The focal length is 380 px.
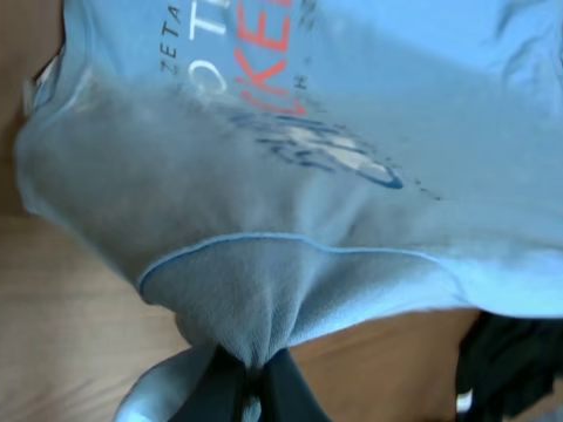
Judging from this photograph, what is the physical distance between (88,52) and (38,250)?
16.4 cm

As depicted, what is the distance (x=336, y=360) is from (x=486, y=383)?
35.4 cm

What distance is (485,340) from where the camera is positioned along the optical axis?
2.148ft

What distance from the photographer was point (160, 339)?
0.372 m

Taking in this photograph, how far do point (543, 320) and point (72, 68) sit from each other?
0.841 m

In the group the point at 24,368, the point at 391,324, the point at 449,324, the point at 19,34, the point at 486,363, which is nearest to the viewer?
the point at 19,34

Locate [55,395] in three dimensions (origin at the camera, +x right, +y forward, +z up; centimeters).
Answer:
(-20.7, 33.2, -17.0)

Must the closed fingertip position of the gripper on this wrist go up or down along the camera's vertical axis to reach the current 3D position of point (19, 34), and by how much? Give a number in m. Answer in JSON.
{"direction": "up", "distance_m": 0.163}

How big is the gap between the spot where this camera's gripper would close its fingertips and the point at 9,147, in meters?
0.279

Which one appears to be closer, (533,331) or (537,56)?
(537,56)

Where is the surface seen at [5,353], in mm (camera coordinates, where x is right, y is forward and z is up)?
(-234, 303, -121)

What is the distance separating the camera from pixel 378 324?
0.529m

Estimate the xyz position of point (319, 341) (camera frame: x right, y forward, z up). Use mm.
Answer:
(47, 482, -164)

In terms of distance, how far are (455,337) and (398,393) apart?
132mm

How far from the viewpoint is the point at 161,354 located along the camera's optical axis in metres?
0.376

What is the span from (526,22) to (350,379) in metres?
0.531

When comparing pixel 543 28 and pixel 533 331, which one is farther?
pixel 533 331

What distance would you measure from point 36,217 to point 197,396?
0.297m

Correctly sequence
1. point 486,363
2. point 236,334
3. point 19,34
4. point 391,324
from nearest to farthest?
point 236,334 → point 19,34 → point 391,324 → point 486,363

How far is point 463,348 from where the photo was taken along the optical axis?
64.4cm

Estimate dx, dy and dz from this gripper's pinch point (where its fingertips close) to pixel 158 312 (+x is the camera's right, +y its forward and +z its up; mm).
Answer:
(-112, 270, -65)

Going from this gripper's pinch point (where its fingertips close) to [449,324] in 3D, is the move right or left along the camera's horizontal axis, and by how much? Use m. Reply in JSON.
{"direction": "right", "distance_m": 0.270}

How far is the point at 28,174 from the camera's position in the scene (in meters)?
0.270

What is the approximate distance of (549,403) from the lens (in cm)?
82.9

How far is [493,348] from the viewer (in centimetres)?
67.3

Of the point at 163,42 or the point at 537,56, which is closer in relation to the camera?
the point at 163,42

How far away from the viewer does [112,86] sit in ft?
0.953
